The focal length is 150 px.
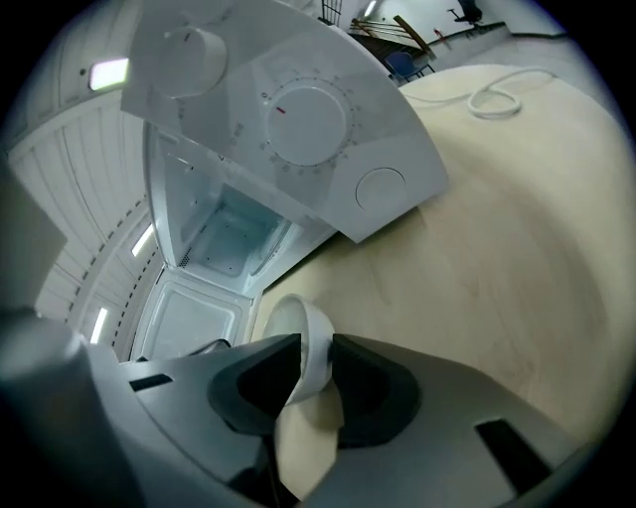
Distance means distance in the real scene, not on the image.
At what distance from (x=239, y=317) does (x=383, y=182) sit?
400 millimetres

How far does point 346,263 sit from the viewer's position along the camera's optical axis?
0.168 meters

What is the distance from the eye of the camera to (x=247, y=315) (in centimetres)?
36.0

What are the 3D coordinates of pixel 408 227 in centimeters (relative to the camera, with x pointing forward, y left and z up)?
(11.8, -8.3, 3.0)

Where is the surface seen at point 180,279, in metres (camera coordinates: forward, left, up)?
(0.284, 0.315, -0.042)

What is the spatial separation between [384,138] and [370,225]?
0.070m

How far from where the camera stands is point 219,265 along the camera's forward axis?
14.09 inches

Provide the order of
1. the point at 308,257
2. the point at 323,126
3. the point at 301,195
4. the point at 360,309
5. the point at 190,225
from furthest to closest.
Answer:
the point at 190,225 → the point at 308,257 → the point at 360,309 → the point at 301,195 → the point at 323,126

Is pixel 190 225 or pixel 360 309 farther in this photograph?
pixel 190 225

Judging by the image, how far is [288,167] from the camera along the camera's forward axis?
8.8cm

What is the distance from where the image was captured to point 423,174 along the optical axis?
80mm

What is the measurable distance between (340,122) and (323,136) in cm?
1.2

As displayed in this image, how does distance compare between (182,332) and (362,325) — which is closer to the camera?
(362,325)

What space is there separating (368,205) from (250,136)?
93 mm

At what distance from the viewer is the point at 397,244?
0.403ft

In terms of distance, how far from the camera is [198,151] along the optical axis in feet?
0.325

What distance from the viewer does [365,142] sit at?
0.068 metres
